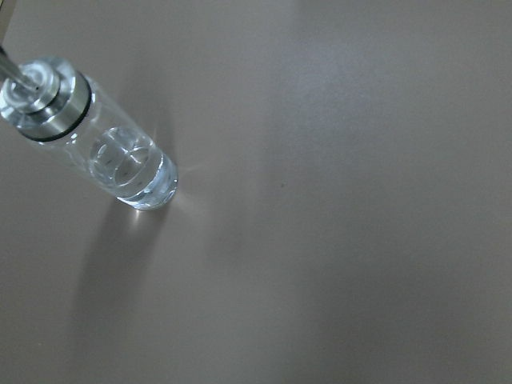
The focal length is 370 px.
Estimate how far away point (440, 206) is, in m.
0.33
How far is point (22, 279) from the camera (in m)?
0.36
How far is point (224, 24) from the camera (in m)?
0.41
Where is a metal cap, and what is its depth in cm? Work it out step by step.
Position in the image: (45, 112)
Endpoints: (16, 127), (74, 69)
Size in pixels = sqrt((74 - 16)^2 + (127 - 69)^2) = 82 px
Physical size: about 4.9 cm
Depth = focal length * physical size / size in pixels = 370 * 4.9 / 82 = 22.1 cm
